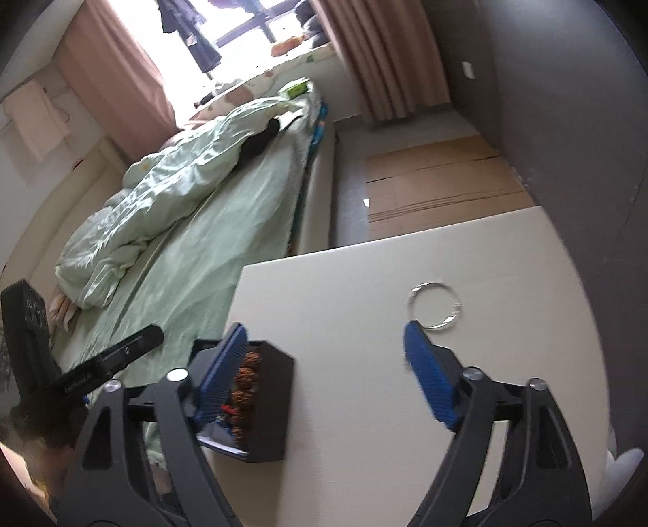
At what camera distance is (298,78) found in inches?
51.28

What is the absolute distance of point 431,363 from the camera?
0.078 m

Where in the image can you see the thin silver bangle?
(434,305)

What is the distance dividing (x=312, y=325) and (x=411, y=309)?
0.110 m

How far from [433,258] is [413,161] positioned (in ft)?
3.349

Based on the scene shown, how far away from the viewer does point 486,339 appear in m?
0.185

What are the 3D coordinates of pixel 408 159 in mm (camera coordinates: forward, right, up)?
(1130, 420, 503)

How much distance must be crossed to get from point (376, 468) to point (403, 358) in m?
0.108

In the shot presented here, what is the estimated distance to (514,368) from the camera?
0.155 meters

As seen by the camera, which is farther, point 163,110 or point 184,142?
point 163,110

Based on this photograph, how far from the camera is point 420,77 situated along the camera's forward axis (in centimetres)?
112.5

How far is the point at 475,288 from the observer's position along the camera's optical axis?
0.715 feet

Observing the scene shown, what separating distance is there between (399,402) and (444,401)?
0.150m

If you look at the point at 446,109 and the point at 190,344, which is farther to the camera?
the point at 446,109

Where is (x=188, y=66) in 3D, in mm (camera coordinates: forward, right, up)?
(1655, -1372, 1949)

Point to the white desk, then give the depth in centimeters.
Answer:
(344, 292), 28.5 centimeters

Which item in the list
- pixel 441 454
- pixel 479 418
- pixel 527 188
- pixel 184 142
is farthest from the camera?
pixel 184 142

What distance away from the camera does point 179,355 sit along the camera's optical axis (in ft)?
1.062

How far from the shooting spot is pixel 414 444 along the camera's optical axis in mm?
157
